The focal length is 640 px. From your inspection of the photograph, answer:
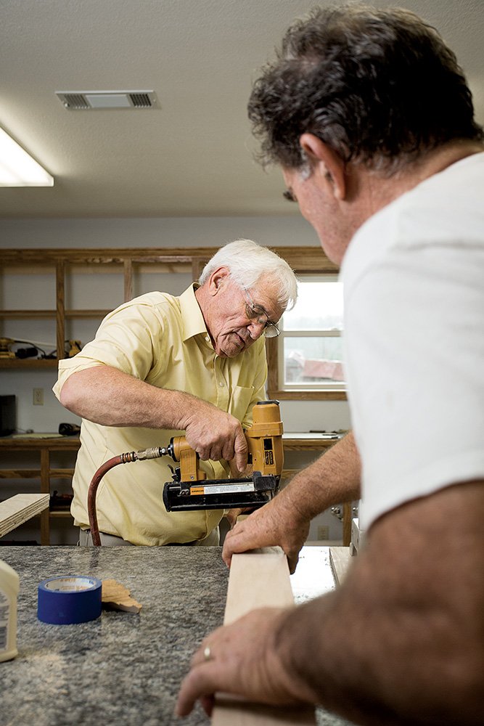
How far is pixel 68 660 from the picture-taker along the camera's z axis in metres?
1.06

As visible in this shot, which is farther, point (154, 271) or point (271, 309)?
point (154, 271)

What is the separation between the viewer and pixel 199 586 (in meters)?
1.47

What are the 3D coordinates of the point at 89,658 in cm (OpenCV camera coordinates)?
(-26, 50, 107)

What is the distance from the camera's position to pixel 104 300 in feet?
20.0

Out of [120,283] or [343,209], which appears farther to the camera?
[120,283]

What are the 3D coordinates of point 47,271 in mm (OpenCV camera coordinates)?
(-1854, -875, 6055)

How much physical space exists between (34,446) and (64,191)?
214 cm

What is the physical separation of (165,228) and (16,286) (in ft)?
5.03

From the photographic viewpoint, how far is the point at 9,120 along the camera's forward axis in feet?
12.3

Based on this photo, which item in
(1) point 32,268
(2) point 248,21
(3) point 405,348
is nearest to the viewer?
(3) point 405,348

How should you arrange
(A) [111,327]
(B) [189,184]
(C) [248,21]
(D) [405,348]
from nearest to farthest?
1. (D) [405,348]
2. (A) [111,327]
3. (C) [248,21]
4. (B) [189,184]

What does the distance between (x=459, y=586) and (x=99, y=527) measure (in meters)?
1.81

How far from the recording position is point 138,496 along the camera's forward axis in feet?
6.84

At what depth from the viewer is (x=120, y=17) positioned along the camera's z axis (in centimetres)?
271

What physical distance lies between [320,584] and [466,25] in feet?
8.08

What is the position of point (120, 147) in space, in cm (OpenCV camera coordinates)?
(-80, -142, 416)

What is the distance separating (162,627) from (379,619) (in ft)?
2.66

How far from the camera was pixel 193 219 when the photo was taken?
6.01 m

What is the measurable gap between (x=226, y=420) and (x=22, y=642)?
2.83ft

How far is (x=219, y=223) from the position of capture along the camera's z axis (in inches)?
237

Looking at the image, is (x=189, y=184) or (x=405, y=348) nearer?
(x=405, y=348)

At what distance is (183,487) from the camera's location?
1844 mm
